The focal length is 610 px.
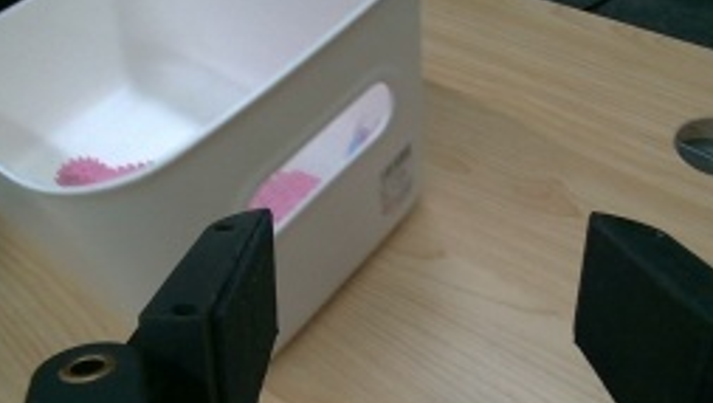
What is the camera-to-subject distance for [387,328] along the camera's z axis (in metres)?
0.299

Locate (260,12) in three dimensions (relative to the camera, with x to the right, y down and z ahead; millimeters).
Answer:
(-56, -110, 368)

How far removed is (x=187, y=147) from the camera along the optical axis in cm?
18.0

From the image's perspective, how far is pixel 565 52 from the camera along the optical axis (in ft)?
1.379

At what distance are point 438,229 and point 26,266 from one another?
0.236 meters

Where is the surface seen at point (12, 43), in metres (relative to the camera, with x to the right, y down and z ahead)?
(-0.205, -0.094, 0.378)

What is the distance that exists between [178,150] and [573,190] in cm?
23.6

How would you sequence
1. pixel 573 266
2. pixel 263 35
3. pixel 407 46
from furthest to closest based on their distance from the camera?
pixel 263 35 > pixel 573 266 > pixel 407 46

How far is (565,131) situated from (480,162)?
58 millimetres

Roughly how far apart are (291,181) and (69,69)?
0.568 ft

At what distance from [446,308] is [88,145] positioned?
26.3 cm

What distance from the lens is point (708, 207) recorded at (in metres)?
0.320

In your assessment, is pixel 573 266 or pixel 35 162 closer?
pixel 573 266

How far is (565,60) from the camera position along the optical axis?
41.5cm

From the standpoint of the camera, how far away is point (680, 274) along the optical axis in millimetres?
79

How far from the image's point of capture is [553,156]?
1.177 ft

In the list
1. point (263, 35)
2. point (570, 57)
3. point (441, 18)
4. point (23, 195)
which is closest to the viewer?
point (23, 195)

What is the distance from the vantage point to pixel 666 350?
7.7cm

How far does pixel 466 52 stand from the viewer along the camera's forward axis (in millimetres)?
432

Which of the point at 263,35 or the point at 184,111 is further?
the point at 184,111

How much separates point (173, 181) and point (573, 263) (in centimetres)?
21.1

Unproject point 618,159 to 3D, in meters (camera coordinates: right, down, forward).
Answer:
(0.152, -0.024, 0.350)

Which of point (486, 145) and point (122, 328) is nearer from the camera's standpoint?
point (122, 328)
